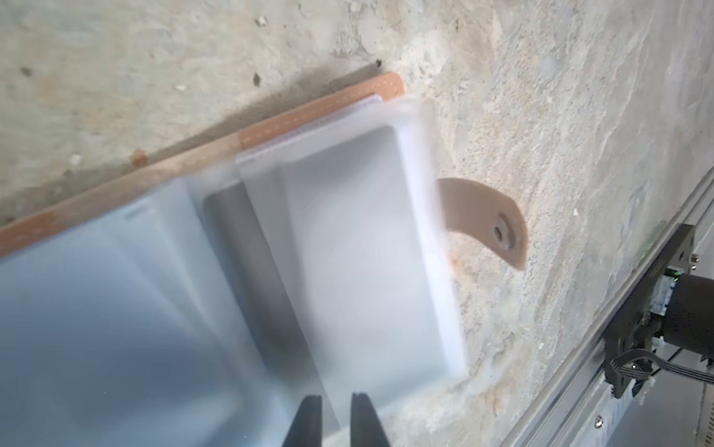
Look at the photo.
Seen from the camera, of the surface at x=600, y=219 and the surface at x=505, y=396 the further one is the surface at x=600, y=219.
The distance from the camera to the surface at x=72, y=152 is 7.3 cm.
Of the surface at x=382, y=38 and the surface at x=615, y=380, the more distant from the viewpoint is the surface at x=615, y=380.
